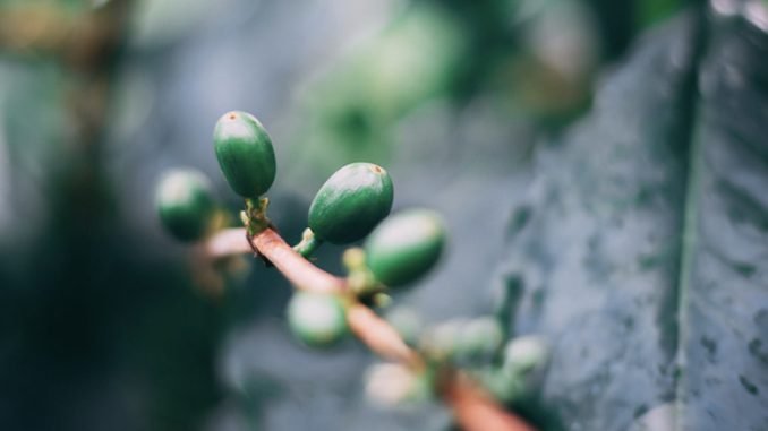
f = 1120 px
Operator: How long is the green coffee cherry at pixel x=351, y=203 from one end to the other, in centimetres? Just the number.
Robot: 1.3
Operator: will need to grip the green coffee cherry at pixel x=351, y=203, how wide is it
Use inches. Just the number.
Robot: 0.4
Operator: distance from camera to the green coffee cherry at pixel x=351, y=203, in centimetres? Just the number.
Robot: 15.3
